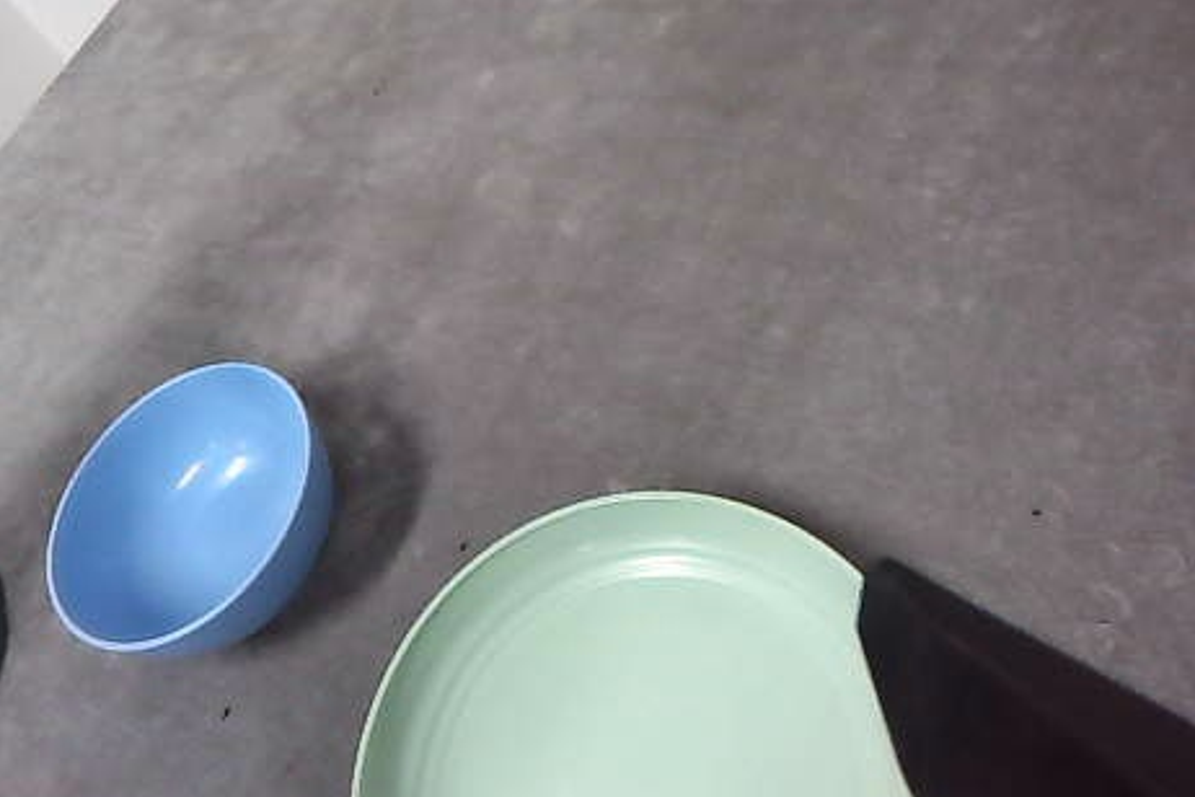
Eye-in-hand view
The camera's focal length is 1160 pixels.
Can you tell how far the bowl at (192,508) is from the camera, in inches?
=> Approximately 22.0 in.
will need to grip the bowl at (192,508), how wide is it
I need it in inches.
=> Approximately 5.2 in.
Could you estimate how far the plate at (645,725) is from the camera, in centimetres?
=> Approximately 40.3 cm.
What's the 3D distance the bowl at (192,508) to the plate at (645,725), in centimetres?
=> Approximately 24.9 cm.
